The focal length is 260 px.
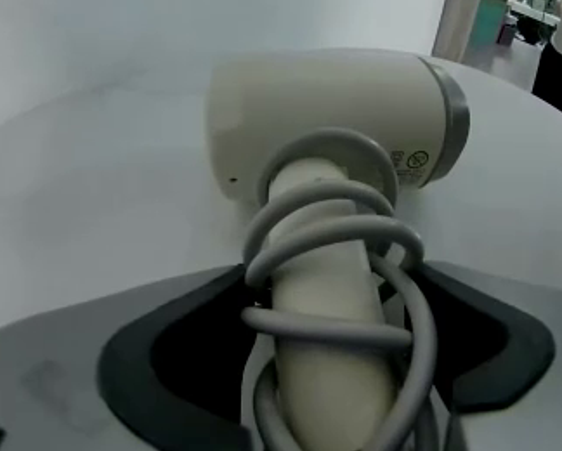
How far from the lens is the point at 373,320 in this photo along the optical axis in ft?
0.28

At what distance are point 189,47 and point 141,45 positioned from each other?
0.07 meters

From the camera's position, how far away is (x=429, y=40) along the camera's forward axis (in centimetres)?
72.8

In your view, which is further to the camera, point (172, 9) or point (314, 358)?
point (172, 9)

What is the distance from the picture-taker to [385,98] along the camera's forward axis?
0.10 meters

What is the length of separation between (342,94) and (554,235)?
0.16 meters

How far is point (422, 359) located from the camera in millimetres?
75

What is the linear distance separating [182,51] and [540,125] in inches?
17.16

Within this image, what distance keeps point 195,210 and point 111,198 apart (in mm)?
57

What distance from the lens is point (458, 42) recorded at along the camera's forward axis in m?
0.69

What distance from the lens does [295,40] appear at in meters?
0.39

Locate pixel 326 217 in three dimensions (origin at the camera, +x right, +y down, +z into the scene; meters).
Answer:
(0.017, -0.003, 0.098)

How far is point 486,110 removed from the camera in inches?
7.01

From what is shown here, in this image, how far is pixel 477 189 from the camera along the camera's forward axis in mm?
139

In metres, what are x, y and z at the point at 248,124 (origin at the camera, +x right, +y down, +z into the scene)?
(-0.014, -0.042, 0.105)

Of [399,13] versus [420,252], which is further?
[399,13]

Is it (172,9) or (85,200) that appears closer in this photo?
(85,200)

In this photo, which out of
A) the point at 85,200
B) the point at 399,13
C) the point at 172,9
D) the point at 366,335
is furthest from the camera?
the point at 399,13

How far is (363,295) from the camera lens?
0.293ft

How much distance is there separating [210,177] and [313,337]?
4.43 inches

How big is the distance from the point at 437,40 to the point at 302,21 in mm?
780

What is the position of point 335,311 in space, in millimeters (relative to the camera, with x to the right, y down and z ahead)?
(17, 28, 86)

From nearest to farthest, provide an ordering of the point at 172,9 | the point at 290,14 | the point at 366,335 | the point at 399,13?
the point at 366,335, the point at 172,9, the point at 290,14, the point at 399,13
